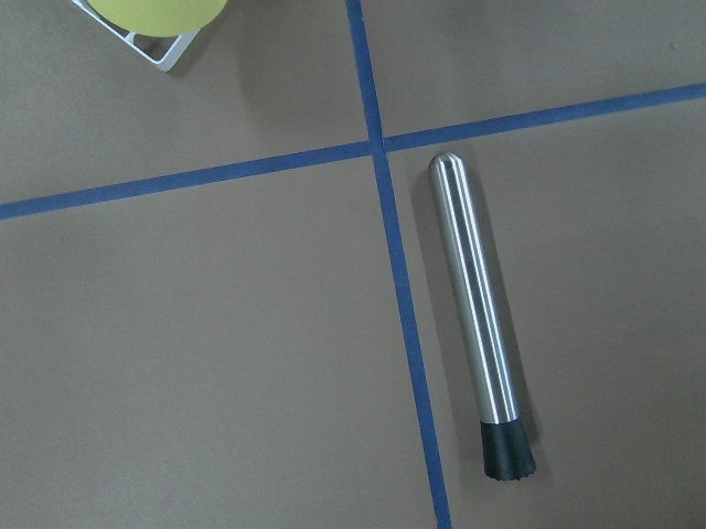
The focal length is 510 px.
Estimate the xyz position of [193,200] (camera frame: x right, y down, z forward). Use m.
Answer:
(-0.106, -0.045, 0.339)

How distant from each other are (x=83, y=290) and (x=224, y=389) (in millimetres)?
114

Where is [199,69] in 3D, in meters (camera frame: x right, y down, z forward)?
(-0.102, -0.130, 0.338)

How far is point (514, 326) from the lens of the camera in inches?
13.46

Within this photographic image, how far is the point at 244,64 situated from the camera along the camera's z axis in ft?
1.11

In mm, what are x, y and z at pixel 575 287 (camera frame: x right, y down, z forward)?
(148, 13, 342)

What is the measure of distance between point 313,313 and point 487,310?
112mm

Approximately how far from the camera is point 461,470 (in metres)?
0.34

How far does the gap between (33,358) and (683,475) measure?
44.2 centimetres

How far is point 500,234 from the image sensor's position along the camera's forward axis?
0.34m

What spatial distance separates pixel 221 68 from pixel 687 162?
316 mm

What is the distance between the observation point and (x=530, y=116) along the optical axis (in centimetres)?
34.0

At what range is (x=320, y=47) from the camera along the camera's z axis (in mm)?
338

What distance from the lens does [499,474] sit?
0.32 meters

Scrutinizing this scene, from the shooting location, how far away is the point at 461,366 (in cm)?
34.2

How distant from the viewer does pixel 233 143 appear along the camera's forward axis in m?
0.34

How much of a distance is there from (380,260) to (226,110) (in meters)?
0.14

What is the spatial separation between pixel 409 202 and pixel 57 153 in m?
0.23
